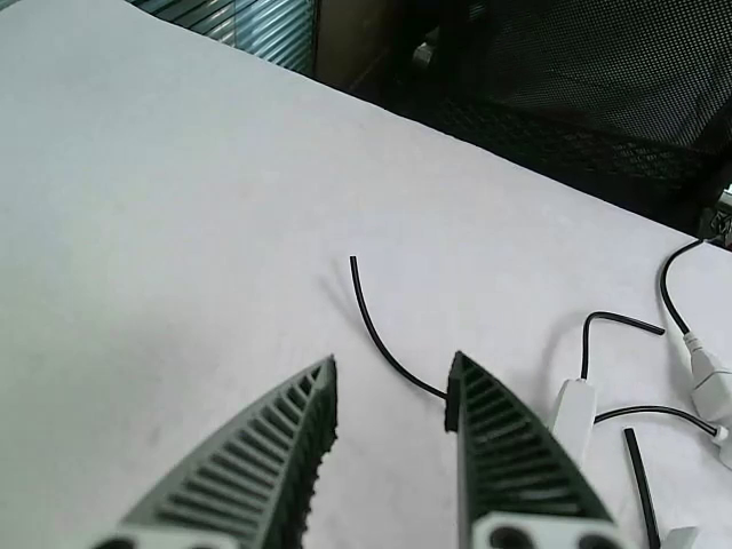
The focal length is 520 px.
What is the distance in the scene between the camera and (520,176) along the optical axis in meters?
0.452

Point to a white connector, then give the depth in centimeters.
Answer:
(572, 405), 28.0 centimeters

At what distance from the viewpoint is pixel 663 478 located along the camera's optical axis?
0.298 metres

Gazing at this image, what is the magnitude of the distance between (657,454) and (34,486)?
0.335m

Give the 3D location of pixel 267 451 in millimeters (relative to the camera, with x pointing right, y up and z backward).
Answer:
(-18, -32, -94)

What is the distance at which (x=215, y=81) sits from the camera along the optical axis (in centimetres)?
46.6

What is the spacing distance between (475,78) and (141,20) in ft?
1.386

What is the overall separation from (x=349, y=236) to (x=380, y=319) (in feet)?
0.243

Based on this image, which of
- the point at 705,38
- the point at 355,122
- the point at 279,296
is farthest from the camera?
the point at 705,38

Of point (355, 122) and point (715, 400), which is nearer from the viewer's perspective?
point (715, 400)

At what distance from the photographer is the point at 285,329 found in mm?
319

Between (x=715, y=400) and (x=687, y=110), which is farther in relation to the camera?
(x=687, y=110)

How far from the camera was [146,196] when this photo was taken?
36.9 centimetres

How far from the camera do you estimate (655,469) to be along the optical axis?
301mm

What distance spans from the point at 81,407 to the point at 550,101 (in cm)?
63.5

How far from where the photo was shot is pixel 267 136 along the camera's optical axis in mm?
431

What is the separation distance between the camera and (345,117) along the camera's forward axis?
466 millimetres

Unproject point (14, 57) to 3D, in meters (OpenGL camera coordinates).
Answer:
(-0.302, 0.187, -0.443)
